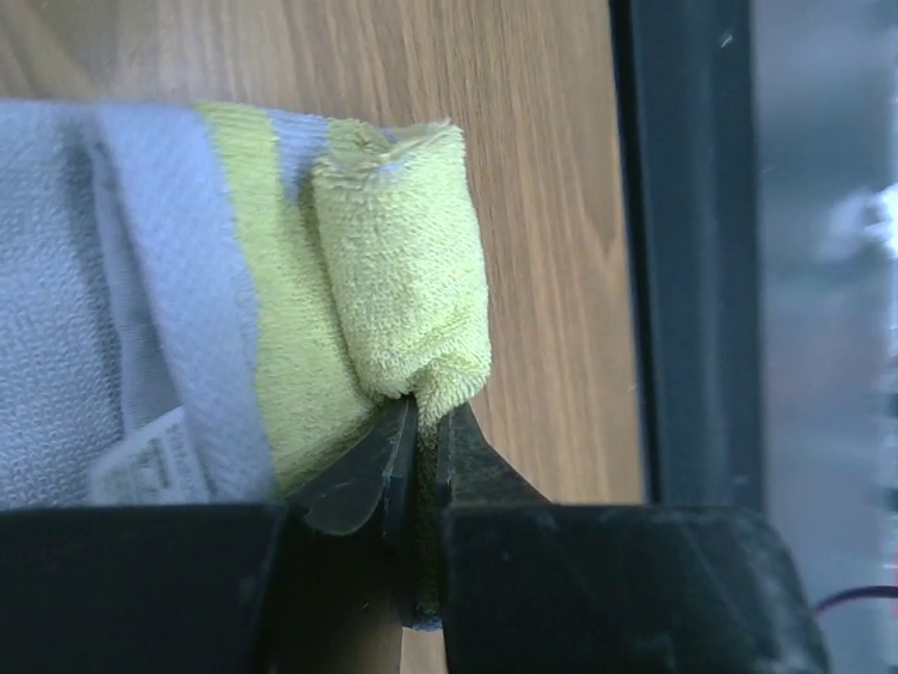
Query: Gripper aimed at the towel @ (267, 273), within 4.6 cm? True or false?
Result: False.
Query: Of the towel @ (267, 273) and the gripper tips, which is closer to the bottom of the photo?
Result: The gripper tips.
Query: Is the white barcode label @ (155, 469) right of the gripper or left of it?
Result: Left.
